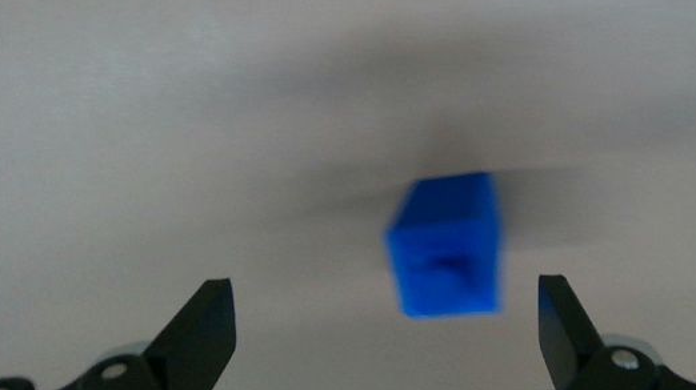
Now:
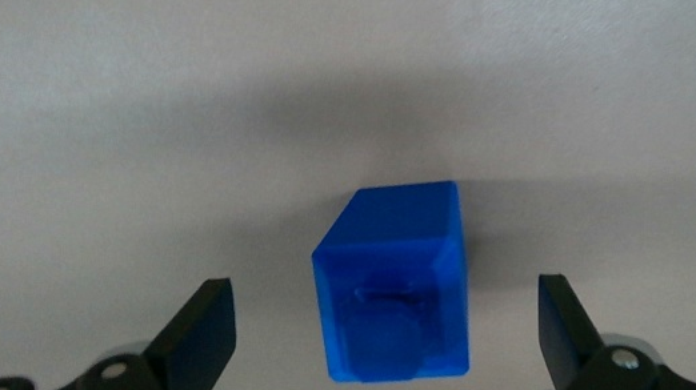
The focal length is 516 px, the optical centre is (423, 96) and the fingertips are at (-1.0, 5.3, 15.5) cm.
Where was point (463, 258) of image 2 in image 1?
[495, 231]
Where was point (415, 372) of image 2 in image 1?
[462, 311]
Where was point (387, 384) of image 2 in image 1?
[444, 318]
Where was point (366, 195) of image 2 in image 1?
[421, 187]
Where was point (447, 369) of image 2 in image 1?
[486, 309]
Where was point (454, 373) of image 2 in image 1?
[492, 311]
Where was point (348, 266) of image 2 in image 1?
[411, 241]
